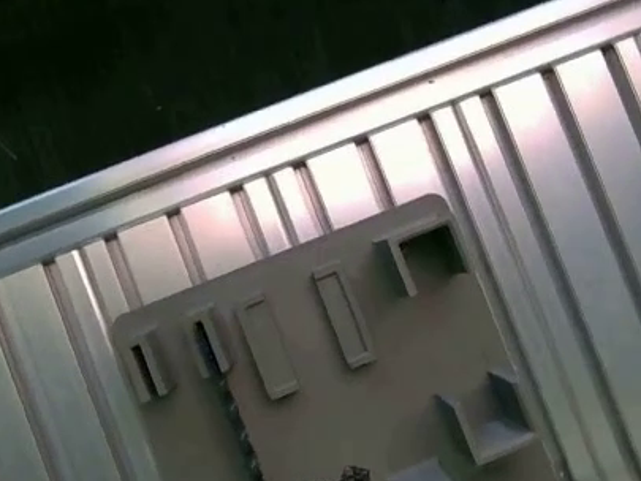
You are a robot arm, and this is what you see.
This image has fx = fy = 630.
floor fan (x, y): Not in frame
grey tray pixel: 394,372
